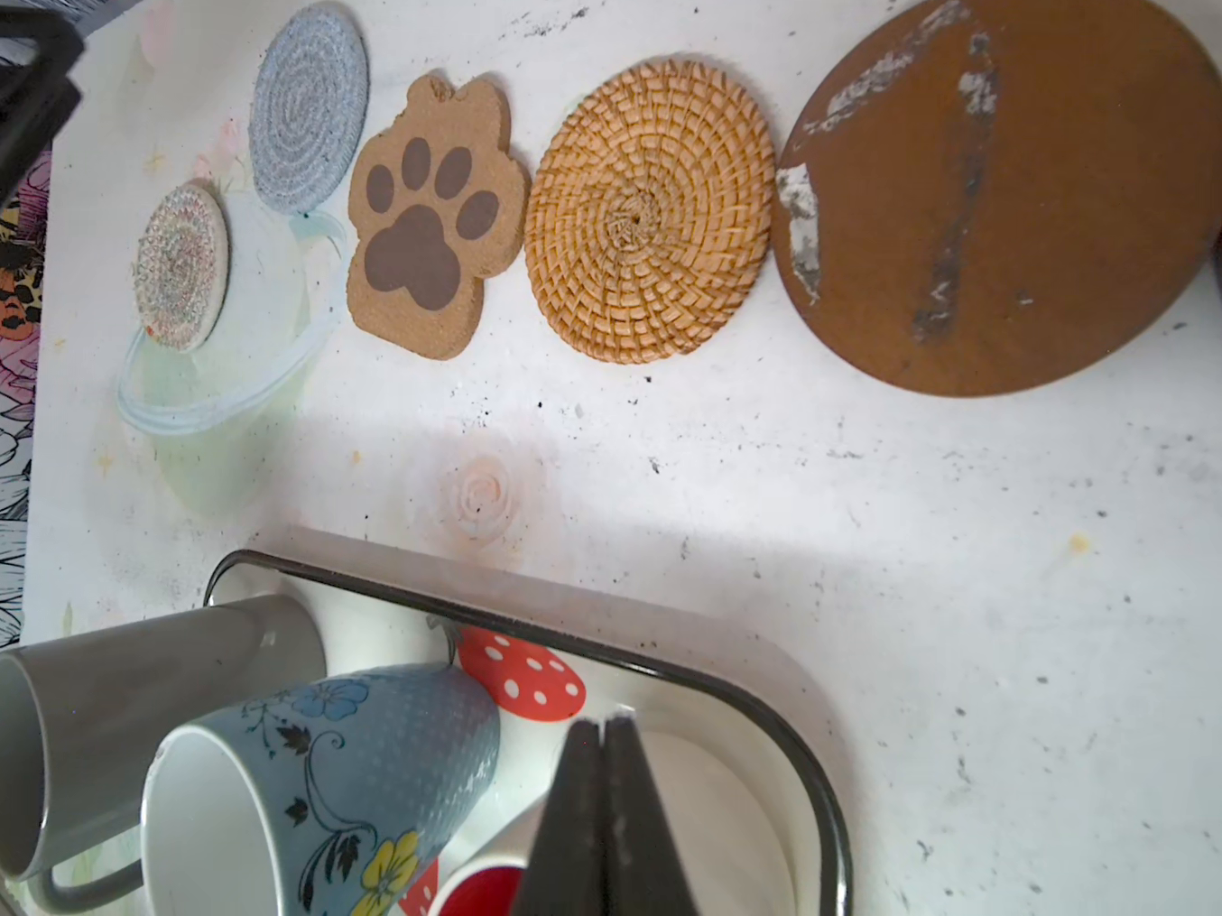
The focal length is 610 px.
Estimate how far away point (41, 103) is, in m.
0.24
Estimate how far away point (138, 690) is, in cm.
24.9
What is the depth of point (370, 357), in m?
0.31
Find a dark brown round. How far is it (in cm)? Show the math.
Location: (1007, 178)
Edge pixels: (903, 12), (1104, 356)
Size in pixels = sqrt((1104 - 903)^2 + (356 - 12)^2) = 398 px
Physical size: about 10.7 cm
Depth = focal length * physical size / size in pixels = 610 * 10.7 / 398 = 16.4 cm
